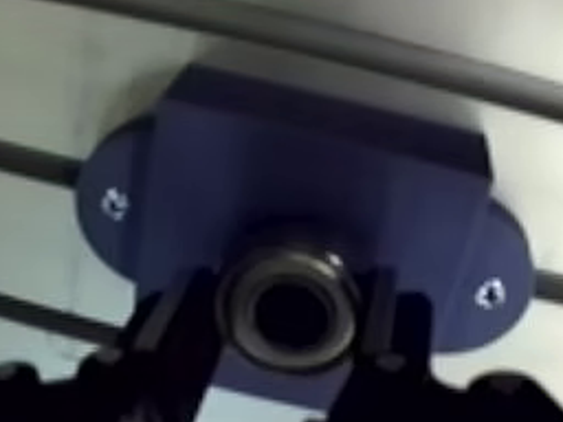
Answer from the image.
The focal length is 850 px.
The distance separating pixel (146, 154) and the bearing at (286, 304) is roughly 5 cm.
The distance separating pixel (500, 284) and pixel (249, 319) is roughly 7 cm.
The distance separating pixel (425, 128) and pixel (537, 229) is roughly 4 cm.
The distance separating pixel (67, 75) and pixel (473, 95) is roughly 10 cm.
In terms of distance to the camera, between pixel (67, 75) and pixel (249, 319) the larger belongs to pixel (67, 75).
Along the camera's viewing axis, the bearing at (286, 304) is 18 cm out.
